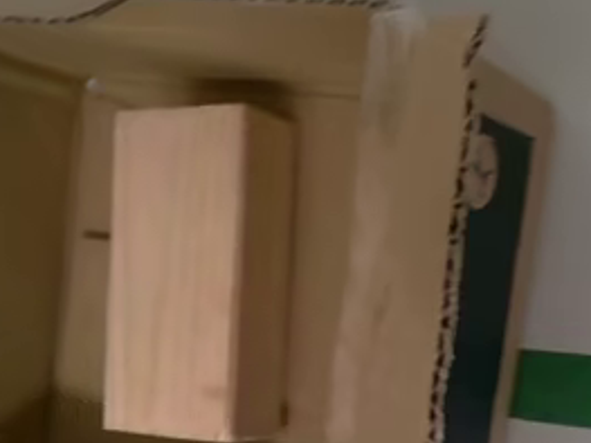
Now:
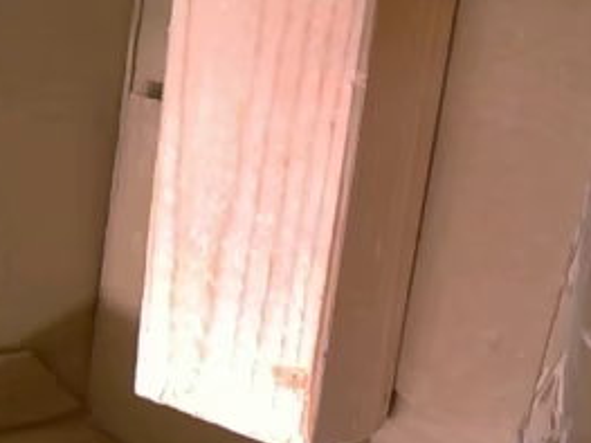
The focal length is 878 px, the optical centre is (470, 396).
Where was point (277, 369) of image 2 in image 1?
[205, 389]
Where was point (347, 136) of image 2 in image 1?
[237, 236]
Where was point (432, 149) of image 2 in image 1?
[291, 245]
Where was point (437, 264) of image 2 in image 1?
[302, 317]
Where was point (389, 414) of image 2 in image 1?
[284, 423]
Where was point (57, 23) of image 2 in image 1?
[18, 194]
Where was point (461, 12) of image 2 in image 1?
[300, 160]
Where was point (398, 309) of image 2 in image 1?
[280, 349]
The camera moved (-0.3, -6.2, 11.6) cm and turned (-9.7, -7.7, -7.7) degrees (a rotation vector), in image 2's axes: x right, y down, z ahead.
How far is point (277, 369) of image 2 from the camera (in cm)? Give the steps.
In image 1: (205, 389)
Lens distortion: small
With the camera's turn undone = (205, 389) rotated by (9.7, 7.7, 7.7) degrees = (339, 214)
Parallax in y = 214 - 369 = -155 px
Pixels from centre = 214 - 396 = -182 px
Depth = (focal length × move down - pixels from centre × move ahead) / parallax = (878 × (-6.2) - (-182) × 11.6) / (-155) = (-5443.6 - (-2111.2)) / (-155) = -3332.4 / (-155) = 21.5 cm
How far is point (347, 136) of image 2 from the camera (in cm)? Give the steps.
In image 1: (237, 236)
Lens distortion: small
With the camera's turn undone = (237, 236) rotated by (9.7, 7.7, 7.7) degrees = (385, 59)
Parallax in y = 59 - 136 = -77 px
Pixels from centre = 59 - 396 = -337 px
Depth = (focal length × move down - pixels from centre × move ahead) / parallax = (878 × (-6.2) - (-337) × 11.6) / (-77) = (-5443.6 - (-3909.2)) / (-77) = -1534.4 / (-77) = 19.9 cm
